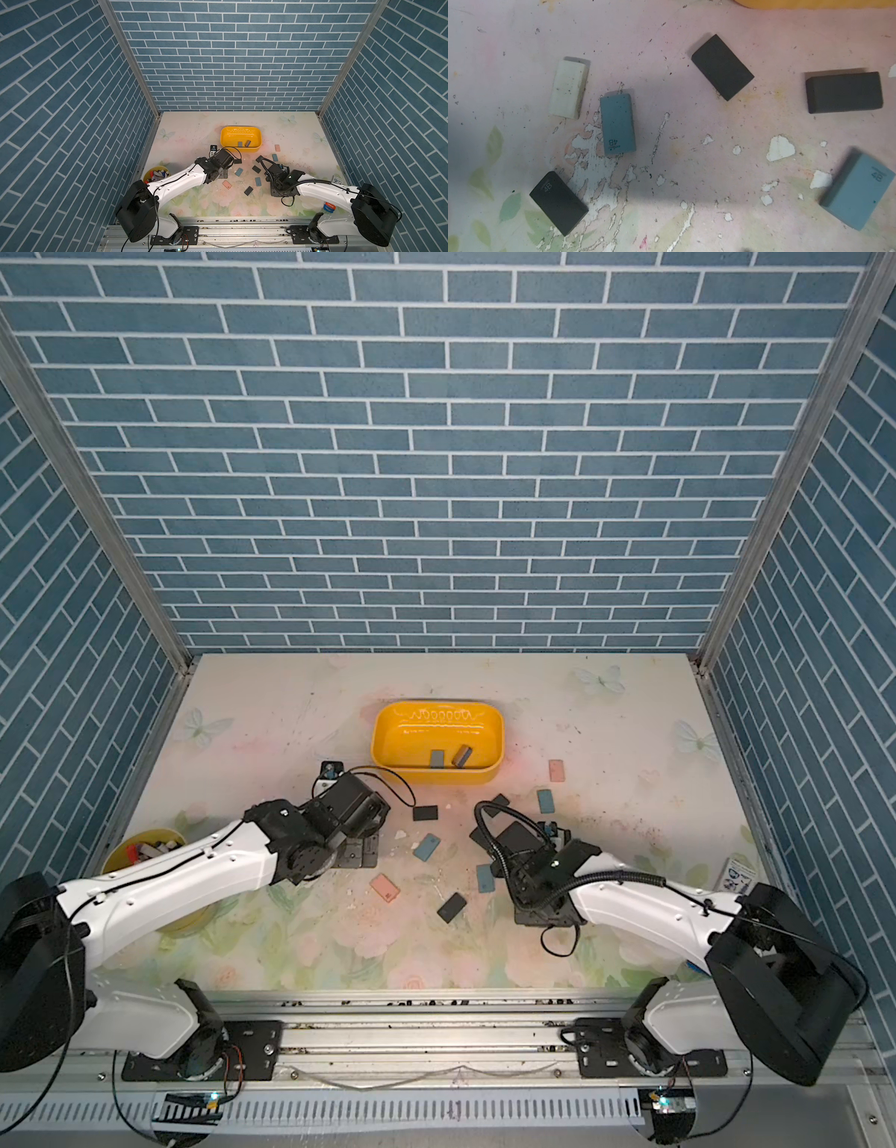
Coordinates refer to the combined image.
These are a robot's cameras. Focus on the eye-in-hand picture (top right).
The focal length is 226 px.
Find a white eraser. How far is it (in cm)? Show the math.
Location: (570, 88)
Opposite edges: (552, 83), (584, 90)
Size in the image = sqrt((584 - 552)^2 + (90 - 83)^2) = 33 px
Real size ≈ 2.7 cm
Distance = focal length * real size / size in the image = 226 * 2.7 / 33 = 18.5 cm
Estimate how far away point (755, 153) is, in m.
0.173
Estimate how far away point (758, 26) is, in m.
0.181
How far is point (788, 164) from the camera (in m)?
0.169
